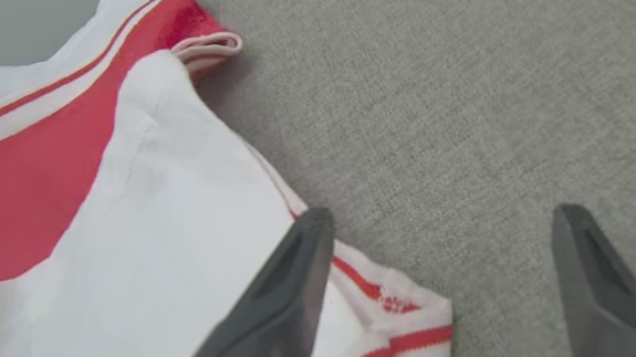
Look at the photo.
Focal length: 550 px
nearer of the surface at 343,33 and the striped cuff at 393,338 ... striped cuff at 393,338
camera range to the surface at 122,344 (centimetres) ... 15.4
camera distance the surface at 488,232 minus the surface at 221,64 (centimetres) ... -9.2
